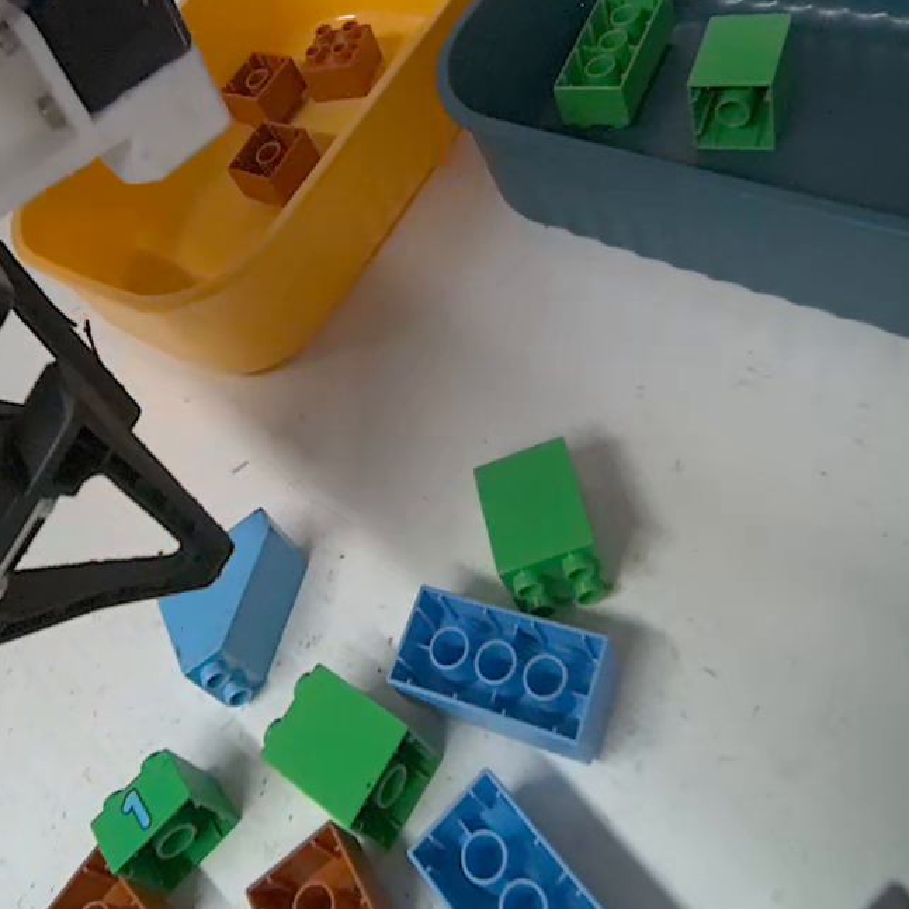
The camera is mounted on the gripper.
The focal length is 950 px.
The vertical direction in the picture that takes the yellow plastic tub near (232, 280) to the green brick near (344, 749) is down.
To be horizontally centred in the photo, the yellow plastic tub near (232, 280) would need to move right.
